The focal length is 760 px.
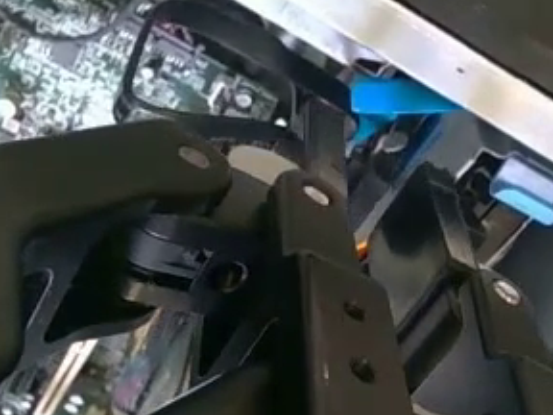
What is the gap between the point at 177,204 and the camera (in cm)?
10.5

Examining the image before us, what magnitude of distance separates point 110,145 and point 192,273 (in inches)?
0.82

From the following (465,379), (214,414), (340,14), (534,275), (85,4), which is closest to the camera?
(214,414)

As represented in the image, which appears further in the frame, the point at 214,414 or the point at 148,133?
the point at 148,133

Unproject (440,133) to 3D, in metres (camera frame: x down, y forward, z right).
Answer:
(-0.019, 0.194, 0.042)

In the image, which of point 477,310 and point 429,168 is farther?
point 429,168

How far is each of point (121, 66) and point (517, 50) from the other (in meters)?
0.214

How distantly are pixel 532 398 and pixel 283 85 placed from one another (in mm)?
235

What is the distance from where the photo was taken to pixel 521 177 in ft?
0.556

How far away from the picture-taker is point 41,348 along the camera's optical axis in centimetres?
9.3

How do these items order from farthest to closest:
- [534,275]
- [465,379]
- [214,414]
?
[534,275]
[465,379]
[214,414]

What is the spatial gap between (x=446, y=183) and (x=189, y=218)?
6.7cm

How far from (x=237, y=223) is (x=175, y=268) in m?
0.011

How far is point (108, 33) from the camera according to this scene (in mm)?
311

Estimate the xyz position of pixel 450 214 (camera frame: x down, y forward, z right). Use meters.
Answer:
(0.001, 0.141, 0.033)

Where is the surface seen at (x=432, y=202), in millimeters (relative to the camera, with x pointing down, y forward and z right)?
(-1, 142, 30)

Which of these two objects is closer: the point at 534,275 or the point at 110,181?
the point at 110,181

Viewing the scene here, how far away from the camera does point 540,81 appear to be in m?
0.141

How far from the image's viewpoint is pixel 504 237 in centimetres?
18.8

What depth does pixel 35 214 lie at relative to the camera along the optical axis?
0.285ft

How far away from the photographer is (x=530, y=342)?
11.3 cm

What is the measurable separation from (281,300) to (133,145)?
0.031m

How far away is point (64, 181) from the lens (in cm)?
9.4
